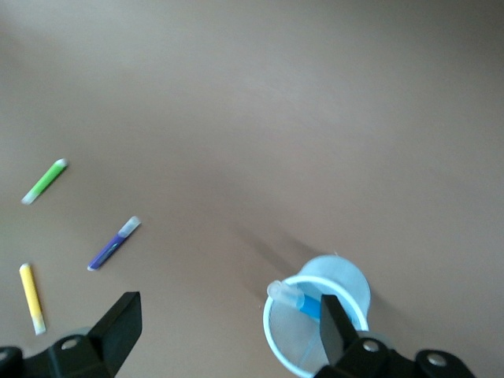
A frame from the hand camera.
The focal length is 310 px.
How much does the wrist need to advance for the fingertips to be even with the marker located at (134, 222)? 293 millimetres.
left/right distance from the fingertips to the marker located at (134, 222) Left 166 millimetres.
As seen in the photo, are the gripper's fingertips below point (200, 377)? No.
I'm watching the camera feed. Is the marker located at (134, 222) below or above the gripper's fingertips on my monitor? Above.
